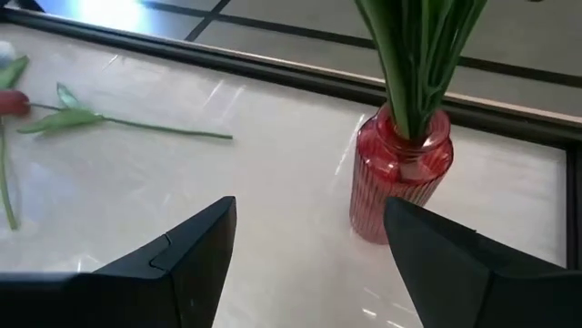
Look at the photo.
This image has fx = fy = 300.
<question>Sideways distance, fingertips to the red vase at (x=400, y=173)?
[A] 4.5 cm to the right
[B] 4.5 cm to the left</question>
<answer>[A] 4.5 cm to the right</answer>
